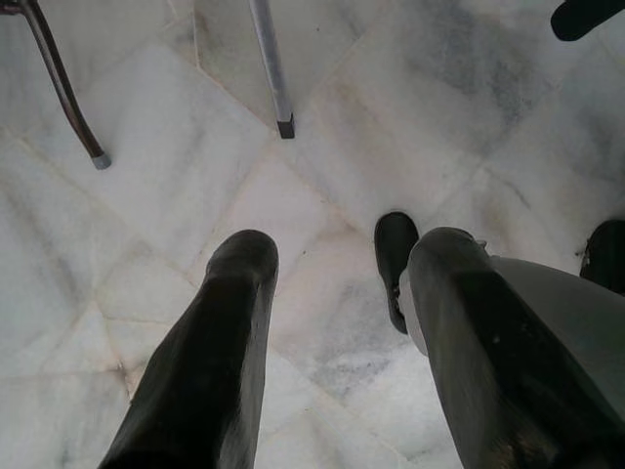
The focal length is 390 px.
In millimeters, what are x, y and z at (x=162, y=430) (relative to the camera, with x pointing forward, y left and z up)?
(71, 27, -35)

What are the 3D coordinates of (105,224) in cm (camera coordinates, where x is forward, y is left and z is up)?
(67.2, 35.7, 2.1)

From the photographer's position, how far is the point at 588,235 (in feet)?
1.959

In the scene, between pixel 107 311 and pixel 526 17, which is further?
pixel 107 311

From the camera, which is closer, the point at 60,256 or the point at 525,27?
the point at 525,27

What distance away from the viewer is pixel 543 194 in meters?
0.598

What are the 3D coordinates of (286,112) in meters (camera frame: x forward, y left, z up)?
(0.587, 0.039, 0.185)

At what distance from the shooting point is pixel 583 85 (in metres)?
0.579

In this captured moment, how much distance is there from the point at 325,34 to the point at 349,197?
257mm

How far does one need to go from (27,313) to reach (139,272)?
23.4 centimetres

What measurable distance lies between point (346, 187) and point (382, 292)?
0.588 ft

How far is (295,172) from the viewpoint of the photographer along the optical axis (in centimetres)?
63.1

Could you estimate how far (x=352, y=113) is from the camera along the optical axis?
0.614 m

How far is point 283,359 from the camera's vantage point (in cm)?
66.2

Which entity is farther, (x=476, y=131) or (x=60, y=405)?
(x=60, y=405)

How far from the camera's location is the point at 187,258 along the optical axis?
663 mm

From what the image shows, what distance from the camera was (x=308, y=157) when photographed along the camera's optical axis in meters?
0.626

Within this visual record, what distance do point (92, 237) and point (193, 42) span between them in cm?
37.3

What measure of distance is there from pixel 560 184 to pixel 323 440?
564 millimetres

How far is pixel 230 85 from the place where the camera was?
0.629 m

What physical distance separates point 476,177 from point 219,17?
47.9 centimetres
